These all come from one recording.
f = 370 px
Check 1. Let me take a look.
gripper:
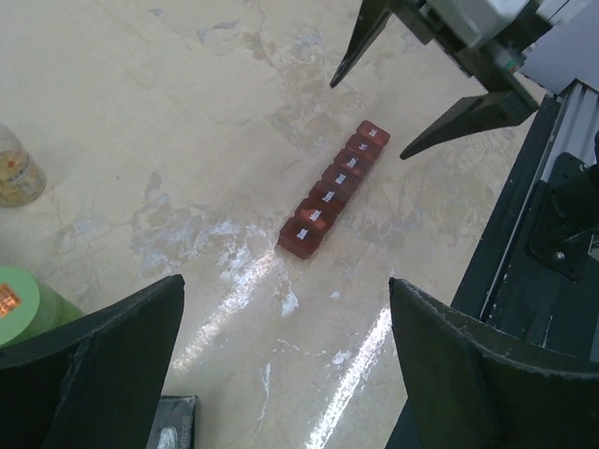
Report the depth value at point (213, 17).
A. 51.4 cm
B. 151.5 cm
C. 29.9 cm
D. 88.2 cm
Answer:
A
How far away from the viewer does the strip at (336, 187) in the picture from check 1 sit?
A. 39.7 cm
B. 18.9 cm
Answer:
A
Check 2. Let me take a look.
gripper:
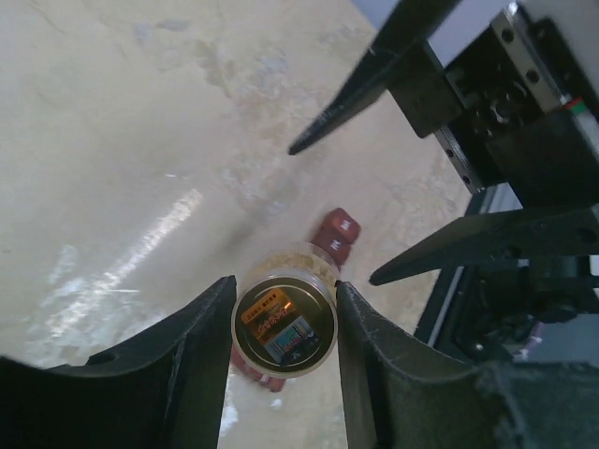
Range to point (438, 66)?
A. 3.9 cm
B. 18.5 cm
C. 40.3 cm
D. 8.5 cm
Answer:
B
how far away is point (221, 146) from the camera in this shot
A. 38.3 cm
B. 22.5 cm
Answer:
A
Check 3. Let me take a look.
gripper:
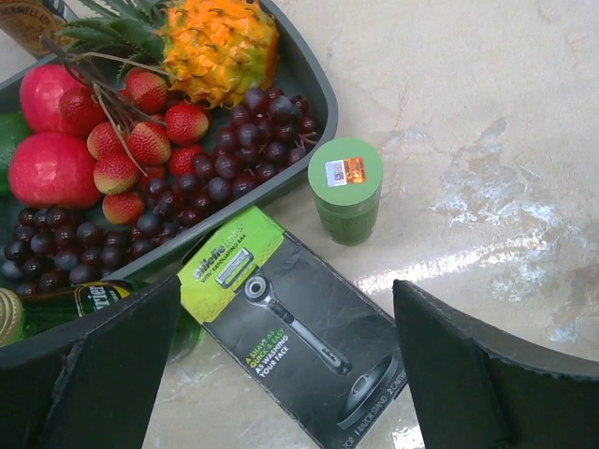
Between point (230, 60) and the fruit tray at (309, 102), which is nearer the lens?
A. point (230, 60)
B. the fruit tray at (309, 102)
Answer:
A
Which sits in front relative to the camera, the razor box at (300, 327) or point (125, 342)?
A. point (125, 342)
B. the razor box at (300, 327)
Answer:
A
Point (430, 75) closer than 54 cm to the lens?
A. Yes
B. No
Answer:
A
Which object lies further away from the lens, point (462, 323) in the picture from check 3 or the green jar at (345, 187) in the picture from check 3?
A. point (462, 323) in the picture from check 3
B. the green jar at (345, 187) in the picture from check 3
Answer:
B
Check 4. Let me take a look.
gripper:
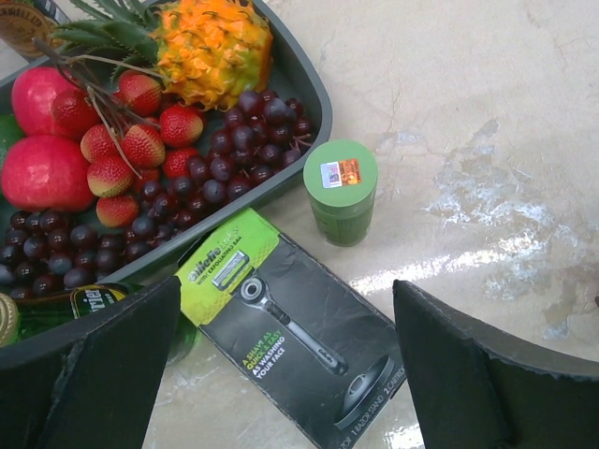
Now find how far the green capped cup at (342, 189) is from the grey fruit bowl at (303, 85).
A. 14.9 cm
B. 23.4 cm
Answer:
A
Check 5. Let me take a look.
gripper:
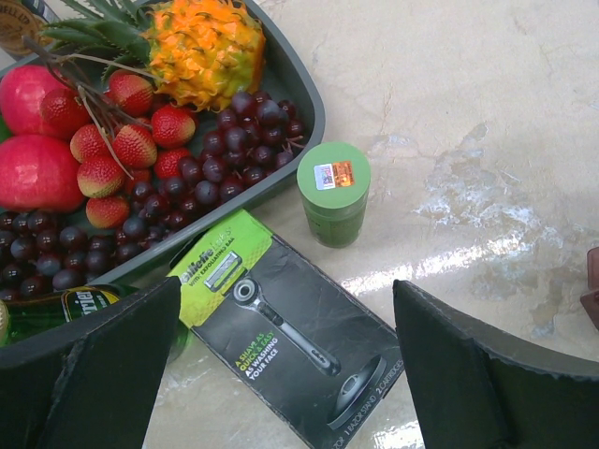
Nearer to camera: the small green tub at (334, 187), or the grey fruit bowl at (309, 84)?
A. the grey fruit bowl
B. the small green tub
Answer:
B
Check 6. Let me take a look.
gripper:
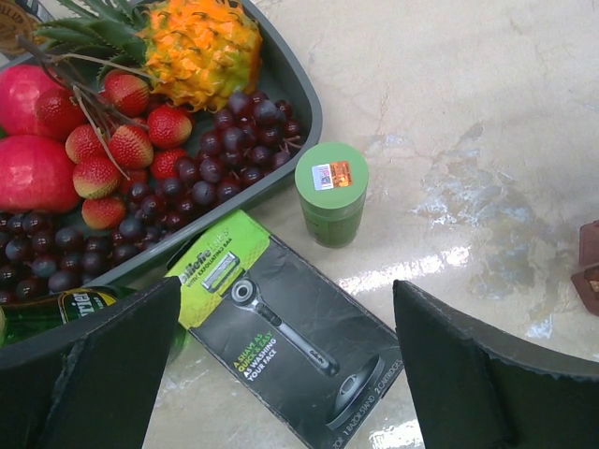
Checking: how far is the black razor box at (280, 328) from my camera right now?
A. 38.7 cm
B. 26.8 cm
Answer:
B
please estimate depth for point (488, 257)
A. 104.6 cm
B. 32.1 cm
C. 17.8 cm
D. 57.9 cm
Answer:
B
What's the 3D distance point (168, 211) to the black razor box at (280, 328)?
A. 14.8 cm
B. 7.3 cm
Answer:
A
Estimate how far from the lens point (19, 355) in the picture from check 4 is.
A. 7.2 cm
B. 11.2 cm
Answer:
A
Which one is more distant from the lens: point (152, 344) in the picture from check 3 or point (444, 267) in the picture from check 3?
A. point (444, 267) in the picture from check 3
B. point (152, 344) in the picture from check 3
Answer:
A
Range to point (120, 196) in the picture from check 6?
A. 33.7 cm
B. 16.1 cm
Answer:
A
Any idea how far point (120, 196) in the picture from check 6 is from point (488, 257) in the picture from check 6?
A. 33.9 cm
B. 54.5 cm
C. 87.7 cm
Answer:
A
